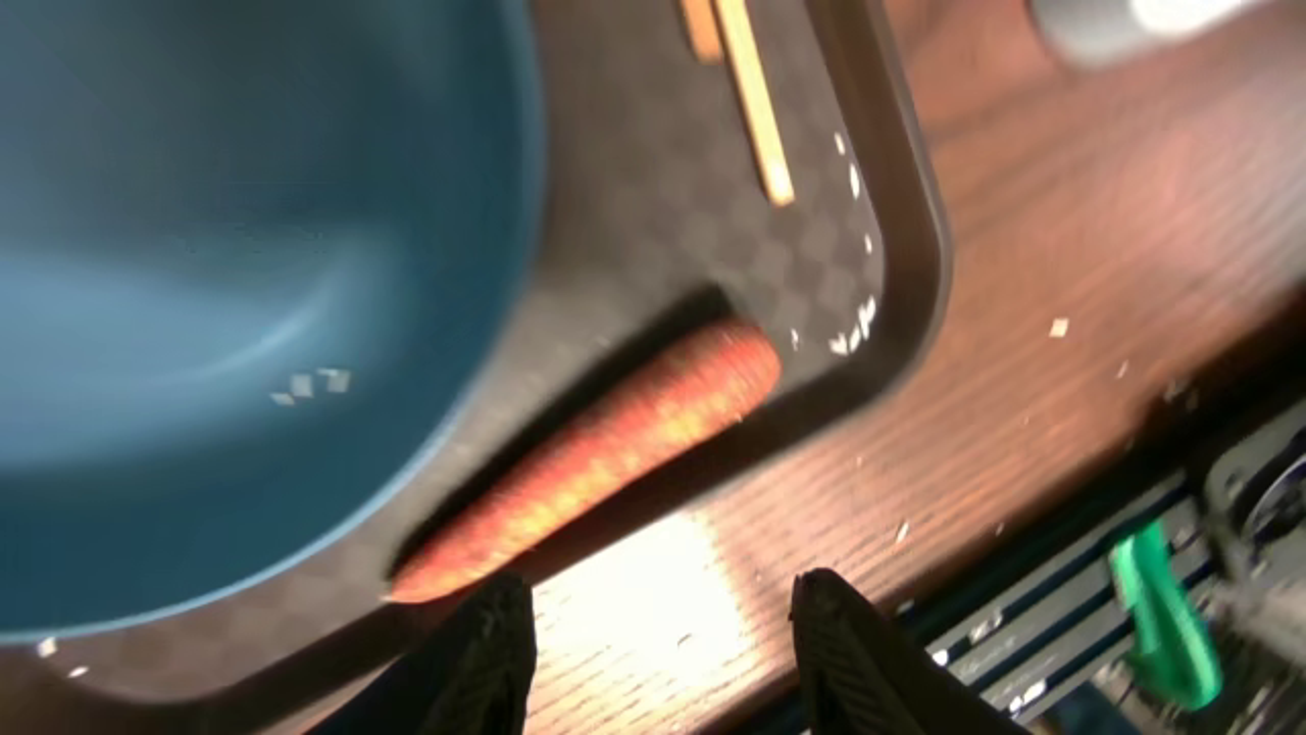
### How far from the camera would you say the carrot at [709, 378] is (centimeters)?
~18.0 centimeters

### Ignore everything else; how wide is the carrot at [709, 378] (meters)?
~0.023 meters

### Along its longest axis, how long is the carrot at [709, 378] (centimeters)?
~12.6 centimeters

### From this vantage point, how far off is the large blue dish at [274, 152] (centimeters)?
~16.6 centimeters

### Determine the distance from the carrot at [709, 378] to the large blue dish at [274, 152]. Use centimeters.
~12.5 centimeters

